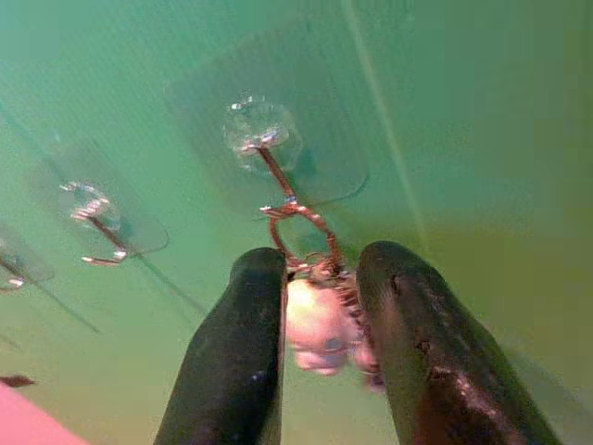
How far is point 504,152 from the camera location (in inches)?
3.78

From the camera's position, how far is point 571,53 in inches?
3.08

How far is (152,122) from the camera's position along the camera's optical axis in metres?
0.12

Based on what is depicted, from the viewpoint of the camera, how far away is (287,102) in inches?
4.11

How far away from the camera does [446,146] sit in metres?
0.10

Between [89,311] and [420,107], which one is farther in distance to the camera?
[89,311]

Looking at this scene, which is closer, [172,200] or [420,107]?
[420,107]

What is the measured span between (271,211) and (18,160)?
0.353ft

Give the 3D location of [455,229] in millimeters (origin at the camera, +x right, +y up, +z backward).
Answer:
(48, -4, -114)

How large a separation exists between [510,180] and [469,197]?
12 millimetres

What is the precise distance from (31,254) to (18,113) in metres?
0.09

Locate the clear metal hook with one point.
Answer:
(264, 148)

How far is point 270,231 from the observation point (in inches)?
5.23

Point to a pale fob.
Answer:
(319,324)

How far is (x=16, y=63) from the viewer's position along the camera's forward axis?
12.0cm

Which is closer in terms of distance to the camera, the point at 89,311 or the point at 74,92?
the point at 74,92

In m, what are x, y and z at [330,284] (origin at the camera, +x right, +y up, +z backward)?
(0.011, -0.022, -0.125)

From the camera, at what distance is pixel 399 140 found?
10.3 cm

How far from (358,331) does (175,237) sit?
0.266ft
